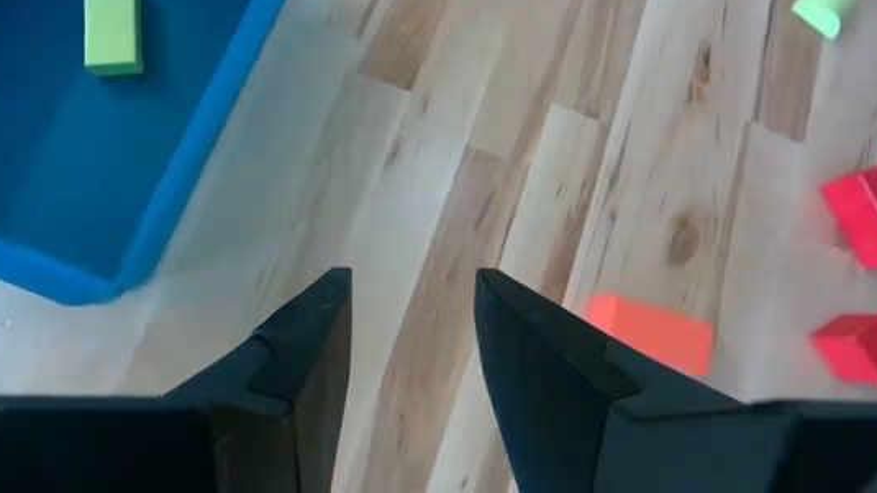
How far off is the red block at [853, 339] from the hand's fingertips, in centimetres? Roughly is fine. Leave out the unit. 34
Which is closer to the gripper's fingertips, the orange cube at [667, 336] or the blue tray at [27, 162]? orange cube
